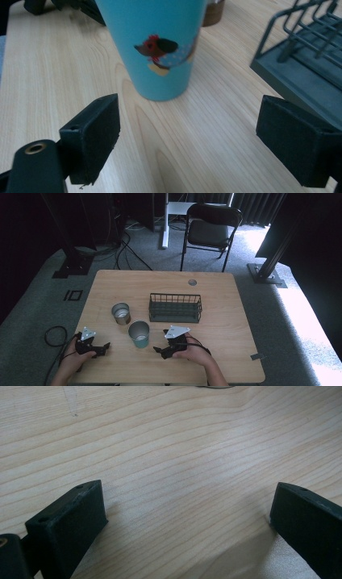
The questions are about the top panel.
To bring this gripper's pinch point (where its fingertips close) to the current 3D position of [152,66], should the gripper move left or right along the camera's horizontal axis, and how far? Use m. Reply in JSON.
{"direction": "left", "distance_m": 0.022}

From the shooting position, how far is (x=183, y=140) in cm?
15.0

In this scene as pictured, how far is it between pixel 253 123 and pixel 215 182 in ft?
0.21

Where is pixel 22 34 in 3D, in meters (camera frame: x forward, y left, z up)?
(0.252, 0.214, 0.090)

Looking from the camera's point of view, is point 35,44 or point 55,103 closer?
point 55,103

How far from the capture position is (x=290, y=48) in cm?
16.5

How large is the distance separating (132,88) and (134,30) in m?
0.09

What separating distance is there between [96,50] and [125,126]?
12.2cm

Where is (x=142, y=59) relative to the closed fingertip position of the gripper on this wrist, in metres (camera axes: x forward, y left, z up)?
(0.013, 0.029, 0.033)

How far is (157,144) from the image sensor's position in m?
0.15

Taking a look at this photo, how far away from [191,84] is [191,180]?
0.09 m

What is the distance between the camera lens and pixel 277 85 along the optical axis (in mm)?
173

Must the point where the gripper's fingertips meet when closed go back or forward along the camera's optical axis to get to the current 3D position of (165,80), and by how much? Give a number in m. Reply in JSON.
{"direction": "forward", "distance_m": 0.034}

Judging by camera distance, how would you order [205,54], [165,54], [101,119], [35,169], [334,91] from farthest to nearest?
[205,54], [334,91], [165,54], [101,119], [35,169]

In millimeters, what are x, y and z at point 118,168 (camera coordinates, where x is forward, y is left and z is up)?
(137, 41, -57)

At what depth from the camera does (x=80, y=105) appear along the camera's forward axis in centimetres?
17.4

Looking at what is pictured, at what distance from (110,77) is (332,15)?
0.24 m

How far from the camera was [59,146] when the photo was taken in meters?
0.06

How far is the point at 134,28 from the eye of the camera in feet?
0.34

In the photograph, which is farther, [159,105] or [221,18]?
[221,18]

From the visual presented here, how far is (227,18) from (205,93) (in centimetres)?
15.4

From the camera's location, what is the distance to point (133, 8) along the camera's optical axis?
3.62 inches

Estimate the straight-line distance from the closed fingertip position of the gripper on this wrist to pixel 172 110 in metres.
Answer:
0.06

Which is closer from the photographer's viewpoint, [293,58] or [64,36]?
[293,58]

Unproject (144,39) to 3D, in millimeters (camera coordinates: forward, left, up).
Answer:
(109, 16, 35)

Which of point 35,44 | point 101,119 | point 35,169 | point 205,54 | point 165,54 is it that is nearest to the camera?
point 35,169

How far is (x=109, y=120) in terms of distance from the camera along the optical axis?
0.260ft
